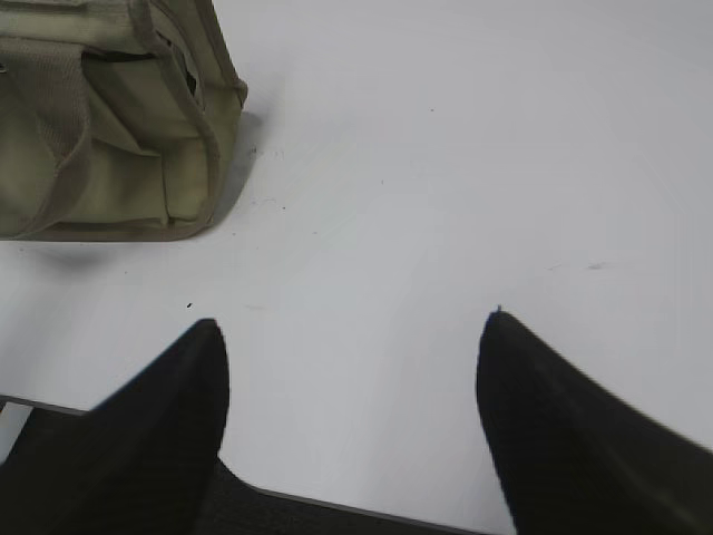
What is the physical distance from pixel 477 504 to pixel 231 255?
0.766ft

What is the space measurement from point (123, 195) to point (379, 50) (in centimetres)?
28.1

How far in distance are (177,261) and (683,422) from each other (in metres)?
0.346

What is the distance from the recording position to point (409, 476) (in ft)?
1.031

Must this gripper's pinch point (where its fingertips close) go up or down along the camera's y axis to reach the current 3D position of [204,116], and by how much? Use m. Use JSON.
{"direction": "up", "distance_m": 0.114}

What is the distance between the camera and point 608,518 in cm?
6.4

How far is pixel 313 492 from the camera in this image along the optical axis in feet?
1.017

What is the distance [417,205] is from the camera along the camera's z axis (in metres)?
0.426

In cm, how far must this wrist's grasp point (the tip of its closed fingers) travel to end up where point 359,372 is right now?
23.7

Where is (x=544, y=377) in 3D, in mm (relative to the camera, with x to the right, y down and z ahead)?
(30, 21, 90)

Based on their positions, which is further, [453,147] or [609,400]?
[453,147]

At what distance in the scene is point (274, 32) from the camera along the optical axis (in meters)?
0.554

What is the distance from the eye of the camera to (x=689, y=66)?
50.0cm

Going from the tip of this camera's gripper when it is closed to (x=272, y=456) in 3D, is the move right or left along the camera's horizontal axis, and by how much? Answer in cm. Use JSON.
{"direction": "left", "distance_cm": 5.0}

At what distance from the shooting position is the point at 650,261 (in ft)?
1.275

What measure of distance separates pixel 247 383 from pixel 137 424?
0.280 meters

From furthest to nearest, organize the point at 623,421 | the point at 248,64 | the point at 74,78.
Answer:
1. the point at 248,64
2. the point at 74,78
3. the point at 623,421

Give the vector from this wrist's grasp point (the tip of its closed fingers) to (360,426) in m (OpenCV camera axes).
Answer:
(0.002, 0.083, 0.210)

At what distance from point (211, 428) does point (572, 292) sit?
0.322 meters

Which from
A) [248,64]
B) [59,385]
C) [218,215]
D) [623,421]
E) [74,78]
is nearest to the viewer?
[623,421]

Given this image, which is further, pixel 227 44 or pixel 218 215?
pixel 227 44

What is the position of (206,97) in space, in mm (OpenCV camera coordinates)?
(-119, -117, 428)

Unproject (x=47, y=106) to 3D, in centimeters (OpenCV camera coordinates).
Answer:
(-17.2, -7.8, 30.5)

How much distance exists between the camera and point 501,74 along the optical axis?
1.660ft

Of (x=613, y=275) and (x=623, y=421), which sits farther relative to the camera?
(x=613, y=275)

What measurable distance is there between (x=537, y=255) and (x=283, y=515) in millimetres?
241

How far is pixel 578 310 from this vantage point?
0.370m
